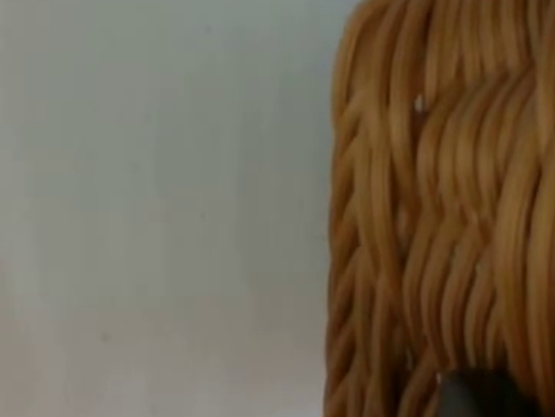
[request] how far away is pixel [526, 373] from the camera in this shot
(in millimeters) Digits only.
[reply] 110
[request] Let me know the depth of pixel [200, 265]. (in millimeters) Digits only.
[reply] 257
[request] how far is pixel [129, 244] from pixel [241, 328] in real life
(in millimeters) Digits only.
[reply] 43
